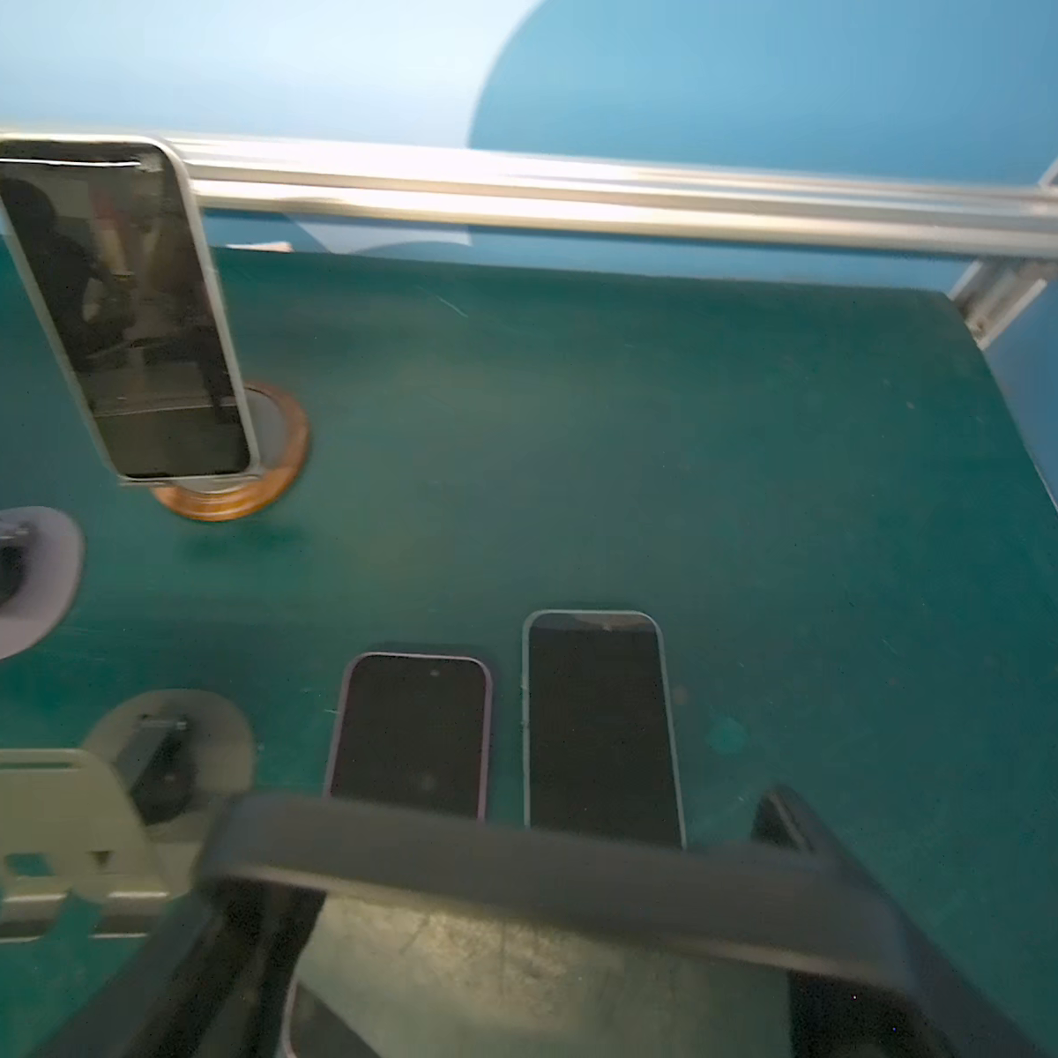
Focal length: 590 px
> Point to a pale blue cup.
not in the image
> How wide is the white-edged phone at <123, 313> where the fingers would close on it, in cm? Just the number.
7.4
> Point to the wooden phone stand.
<234, 500>
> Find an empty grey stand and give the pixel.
<49, 823>
